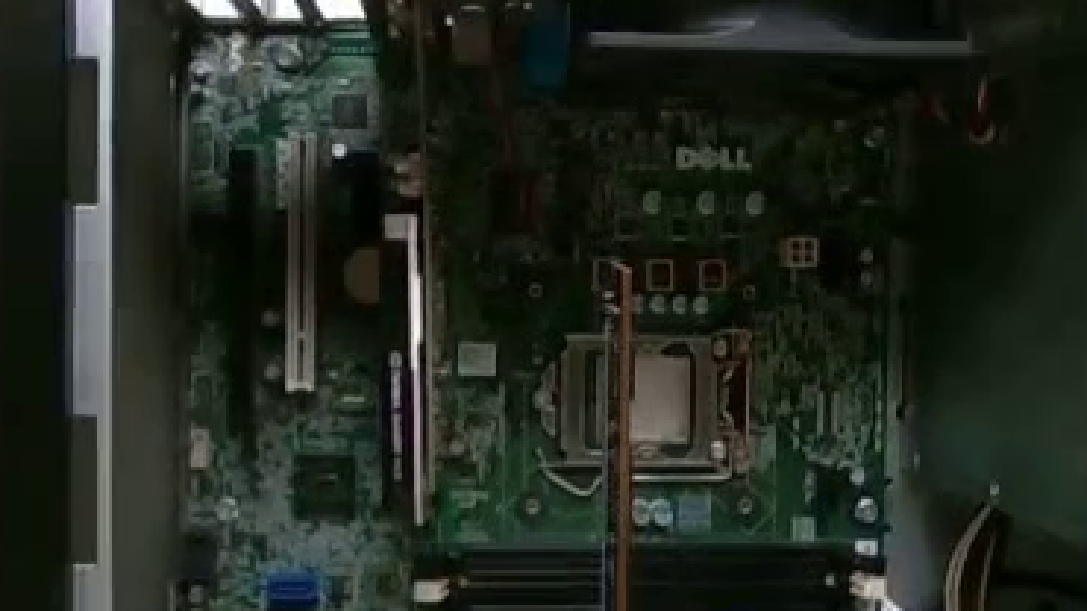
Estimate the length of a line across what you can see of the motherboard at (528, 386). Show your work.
True span ≈ 24.4 cm
Edge pixels: (190, 381), (889, 393)
Apparent span = √((889 − 190)² + (393 − 381)²) = 699 px
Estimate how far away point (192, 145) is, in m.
0.397
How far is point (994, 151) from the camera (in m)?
0.347
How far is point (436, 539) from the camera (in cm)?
40.4
